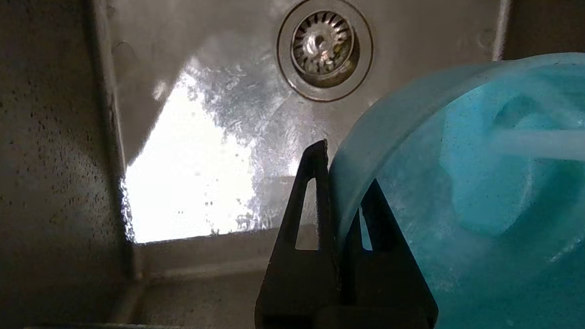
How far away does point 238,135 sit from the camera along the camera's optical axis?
377 millimetres

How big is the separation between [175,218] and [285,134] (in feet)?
0.531

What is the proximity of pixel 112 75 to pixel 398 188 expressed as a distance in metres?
0.304

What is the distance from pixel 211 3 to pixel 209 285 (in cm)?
31.5

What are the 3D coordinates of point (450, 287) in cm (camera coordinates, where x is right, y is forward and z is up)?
(7.9, 15.8, -6.2)

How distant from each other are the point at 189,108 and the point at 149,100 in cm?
4.1

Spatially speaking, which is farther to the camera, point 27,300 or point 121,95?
point 121,95

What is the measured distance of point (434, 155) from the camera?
0.154 meters

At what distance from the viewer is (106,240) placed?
310mm

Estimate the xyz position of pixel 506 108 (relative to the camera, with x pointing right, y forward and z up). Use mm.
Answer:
(93, 139, 24)

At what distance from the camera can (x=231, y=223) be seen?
0.398 meters

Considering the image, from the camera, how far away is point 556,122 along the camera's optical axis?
136mm

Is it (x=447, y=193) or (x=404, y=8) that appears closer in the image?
(x=447, y=193)

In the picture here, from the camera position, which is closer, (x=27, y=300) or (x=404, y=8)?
(x=27, y=300)

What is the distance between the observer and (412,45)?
1.317 ft

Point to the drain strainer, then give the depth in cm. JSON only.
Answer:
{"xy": [324, 45], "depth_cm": 37.7}

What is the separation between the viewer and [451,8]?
0.401m

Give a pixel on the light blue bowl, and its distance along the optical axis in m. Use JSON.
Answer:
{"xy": [476, 193], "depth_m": 0.162}

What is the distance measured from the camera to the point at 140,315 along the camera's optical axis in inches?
13.19
